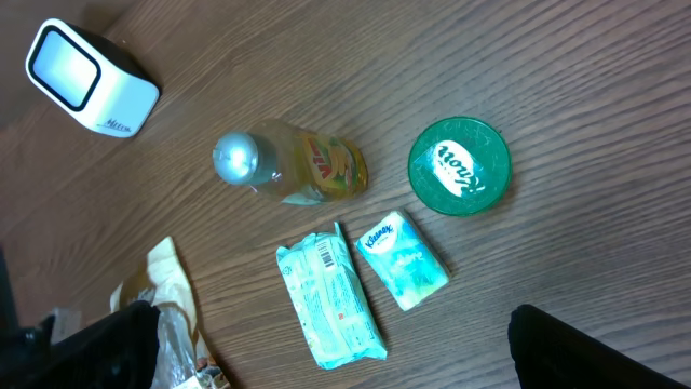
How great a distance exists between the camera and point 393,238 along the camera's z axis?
0.30 metres

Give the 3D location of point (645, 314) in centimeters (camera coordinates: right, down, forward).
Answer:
(22.0, 8.8, 25.2)

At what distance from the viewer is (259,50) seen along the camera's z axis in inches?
15.27

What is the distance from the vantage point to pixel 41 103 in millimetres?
564

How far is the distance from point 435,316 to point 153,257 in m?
0.36

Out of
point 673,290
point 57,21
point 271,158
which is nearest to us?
point 271,158

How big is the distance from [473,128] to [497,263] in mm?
131

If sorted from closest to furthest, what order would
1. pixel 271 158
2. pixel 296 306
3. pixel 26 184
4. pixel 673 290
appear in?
1. pixel 271 158
2. pixel 673 290
3. pixel 296 306
4. pixel 26 184

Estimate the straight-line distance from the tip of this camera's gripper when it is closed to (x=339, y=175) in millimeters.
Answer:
194

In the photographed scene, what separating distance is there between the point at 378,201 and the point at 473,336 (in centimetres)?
14.4

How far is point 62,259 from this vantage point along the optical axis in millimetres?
547

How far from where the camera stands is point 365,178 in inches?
13.19

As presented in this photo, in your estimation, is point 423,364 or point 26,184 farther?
point 26,184

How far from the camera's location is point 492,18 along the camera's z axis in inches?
11.47

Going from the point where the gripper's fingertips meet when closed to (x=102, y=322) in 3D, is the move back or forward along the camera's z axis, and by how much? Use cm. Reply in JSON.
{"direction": "back", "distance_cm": 1.8}

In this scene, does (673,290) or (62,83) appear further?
(62,83)

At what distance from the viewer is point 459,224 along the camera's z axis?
0.30 metres

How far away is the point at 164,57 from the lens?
448mm

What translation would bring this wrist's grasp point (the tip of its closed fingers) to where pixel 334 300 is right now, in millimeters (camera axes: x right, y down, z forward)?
(-8, 66, 233)

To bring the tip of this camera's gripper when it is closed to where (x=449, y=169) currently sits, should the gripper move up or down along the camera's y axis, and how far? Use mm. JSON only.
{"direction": "up", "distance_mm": 50}

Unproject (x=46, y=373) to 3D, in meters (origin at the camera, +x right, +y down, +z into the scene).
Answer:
(-0.051, 0.031, 0.060)

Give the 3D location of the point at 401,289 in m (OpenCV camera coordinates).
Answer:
(0.050, 0.082, 0.299)

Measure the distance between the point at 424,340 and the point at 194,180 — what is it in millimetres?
317

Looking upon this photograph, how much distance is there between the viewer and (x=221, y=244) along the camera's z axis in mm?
414

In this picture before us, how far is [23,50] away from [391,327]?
0.62 m

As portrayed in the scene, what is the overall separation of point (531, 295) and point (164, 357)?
17.42 inches

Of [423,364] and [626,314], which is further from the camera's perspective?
[423,364]
